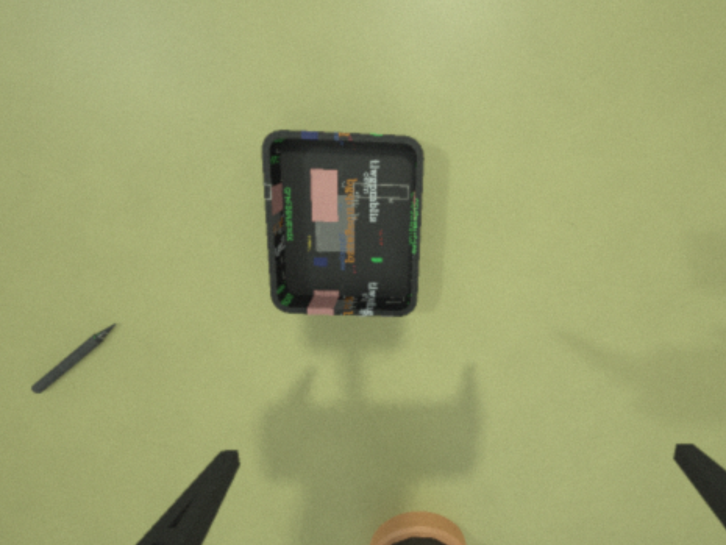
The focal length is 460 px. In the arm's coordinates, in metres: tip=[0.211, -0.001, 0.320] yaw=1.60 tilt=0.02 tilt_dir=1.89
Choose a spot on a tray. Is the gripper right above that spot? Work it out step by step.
Tray: at (342, 222)
Going straight down, the gripper lands at: (421, 241)
Gap right in the image ≈ -0.056 m
Gap up in the image ≈ 0.016 m
Image right, in the arm's axes = (cos(yaw), sin(yaw)) = (cos(1.60), sin(1.60)) = (-0.029, 1.000)
Image up, in the arm's axes = (-sin(yaw), cos(yaw)) = (-1.000, -0.029)
Move = gap right · image right + gap up · image up = -0.056 · (-0.029, 1.000) + 0.016 · (-1.000, -0.029) = (-0.014, -0.056) m
Target = tip + move = (0.211, -0.001) + (-0.014, -0.056) = (0.197, -0.057) m
Length of the move = √((-0.014)² + (-0.056)²) = 0.058 m
Lined up (within 0.02 m)? 0.058 ≥ 0.02, so no
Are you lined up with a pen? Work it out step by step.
Pen: at (71, 359)
Going straight down, the gripper lands at: (421, 241)
Gap right in the image ≈ -0.266 m
Gap up in the image ≈ -0.084 m
Image right, in the arm's axes = (cos(yaw), sin(yaw)) = (cos(1.60), sin(1.60)) = (-0.029, 1.000)
Image up, in the arm's axes = (-sin(yaw), cos(yaw)) = (-1.000, -0.029)
Move = gap right · image right + gap up · image up = -0.266 · (-0.029, 1.000) + (-0.084) · (-1.000, -0.029) = (0.092, -0.264) m
Target = tip + move = (0.211, -0.001) + (0.092, -0.264) = (0.303, -0.265) m
Length of the move = √(0.092² + (-0.264)²) = 0.280 m
Lined up (within 0.02 m)? 0.280 ≥ 0.02, so no
